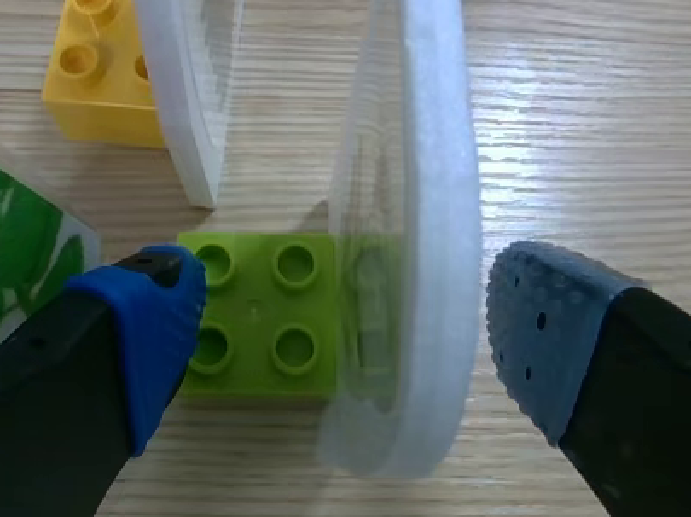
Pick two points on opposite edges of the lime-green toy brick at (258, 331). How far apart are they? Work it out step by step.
True span: about 3.3 cm
Endpoints: (256, 234), (260, 398)
Span in pixels = sqrt((260 - 256)^2 + (398 - 234)^2) = 164 px
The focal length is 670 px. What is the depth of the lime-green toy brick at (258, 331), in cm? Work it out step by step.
Depth = focal length * true span / span in pixels = 670 * 3.3 / 164 = 13.5 cm
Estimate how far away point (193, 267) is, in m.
0.131
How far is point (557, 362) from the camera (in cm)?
11.4
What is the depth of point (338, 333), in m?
0.131
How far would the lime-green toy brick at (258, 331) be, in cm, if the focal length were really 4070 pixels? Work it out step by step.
Depth = focal length * true span / span in pixels = 4070 * 3.3 / 164 = 81.9 cm
